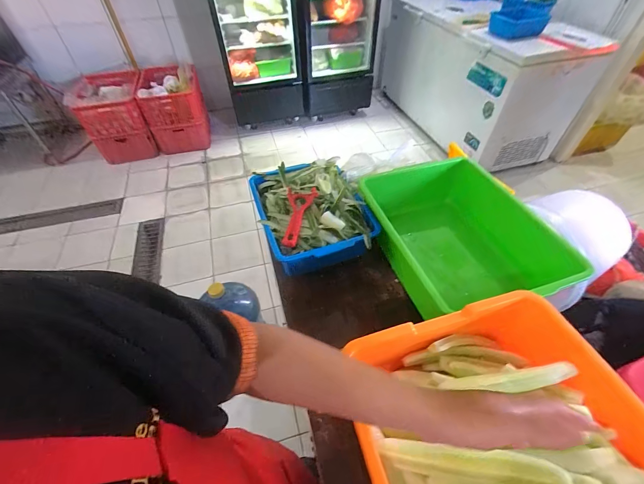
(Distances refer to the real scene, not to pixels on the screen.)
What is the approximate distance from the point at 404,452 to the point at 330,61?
9.136 ft

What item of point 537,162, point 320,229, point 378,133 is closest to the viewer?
point 320,229

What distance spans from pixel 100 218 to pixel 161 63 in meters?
1.210

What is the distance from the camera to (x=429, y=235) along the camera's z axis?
0.760 metres

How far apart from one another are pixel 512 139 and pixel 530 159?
0.338 m

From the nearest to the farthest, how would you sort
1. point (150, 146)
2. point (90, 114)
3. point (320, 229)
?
point (320, 229) < point (90, 114) < point (150, 146)

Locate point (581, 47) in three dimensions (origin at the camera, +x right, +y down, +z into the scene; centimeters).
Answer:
(151.2, -113.6, 174.9)

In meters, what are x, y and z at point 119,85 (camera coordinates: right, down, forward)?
(-1.384, -1.065, 2.045)

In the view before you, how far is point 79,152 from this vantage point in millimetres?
2198

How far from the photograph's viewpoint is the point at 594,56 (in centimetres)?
176.8

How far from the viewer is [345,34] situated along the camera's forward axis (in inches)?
96.02

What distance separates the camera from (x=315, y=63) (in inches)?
99.18

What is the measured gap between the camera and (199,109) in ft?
6.627

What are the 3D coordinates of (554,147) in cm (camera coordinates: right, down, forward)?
(174.5, -70.6, 224.7)

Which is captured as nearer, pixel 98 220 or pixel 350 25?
pixel 98 220

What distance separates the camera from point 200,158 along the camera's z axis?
7.422 feet

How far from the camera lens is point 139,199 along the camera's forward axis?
2.082 m

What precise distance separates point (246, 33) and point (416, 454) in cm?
236.8

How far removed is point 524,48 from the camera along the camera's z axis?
5.902 feet

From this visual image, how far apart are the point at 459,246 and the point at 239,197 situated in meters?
1.752

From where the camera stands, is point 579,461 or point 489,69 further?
point 489,69

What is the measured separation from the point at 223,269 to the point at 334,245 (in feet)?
4.345

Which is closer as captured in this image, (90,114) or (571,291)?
(571,291)
